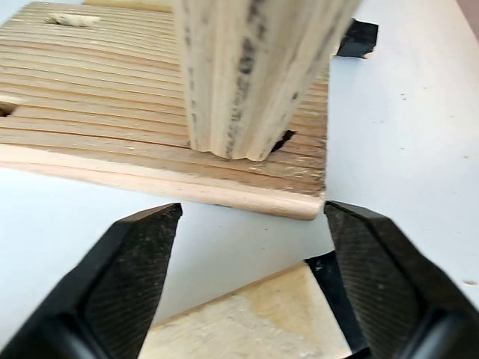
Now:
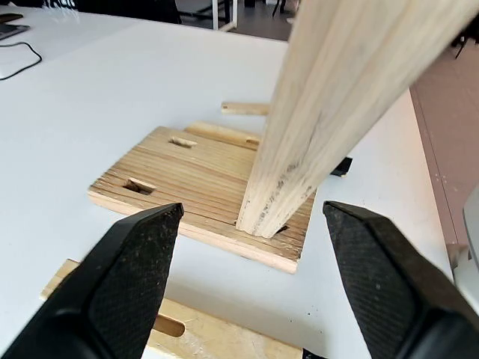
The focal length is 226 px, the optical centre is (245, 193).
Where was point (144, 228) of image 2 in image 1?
on the gripper
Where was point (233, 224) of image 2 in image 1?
[186, 145]
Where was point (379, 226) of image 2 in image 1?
on the gripper
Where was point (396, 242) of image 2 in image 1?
on the gripper
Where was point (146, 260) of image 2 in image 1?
on the gripper
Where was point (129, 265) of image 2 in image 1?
on the gripper
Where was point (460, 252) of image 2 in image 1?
out of view
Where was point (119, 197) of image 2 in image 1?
out of view
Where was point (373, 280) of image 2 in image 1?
on the gripper
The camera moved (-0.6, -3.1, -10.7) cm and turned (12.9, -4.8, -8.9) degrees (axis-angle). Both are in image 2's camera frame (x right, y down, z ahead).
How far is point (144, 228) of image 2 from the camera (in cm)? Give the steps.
Match in image 1: it moves with the camera, so can't triangulate
Estimated depth ≈ 7.0 cm
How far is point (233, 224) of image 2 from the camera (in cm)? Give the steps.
Match in image 1: (186, 145)
Lens distortion: small
With the camera's turn undone = (186, 145) rotated by (-12.9, 4.8, 8.9) degrees = (211, 190)
Parallax in y = 190 - 224 = -34 px
Pixels from centre = 190 - 193 = -3 px
Depth = (focal length × move down - pixels from centre × move ahead) / parallax = (226 × (-3.1) - (-3) × (-10.7)) / (-34) = (-700.6 - 32.1) / (-34) = -732.7 / (-34) = 21.6 cm
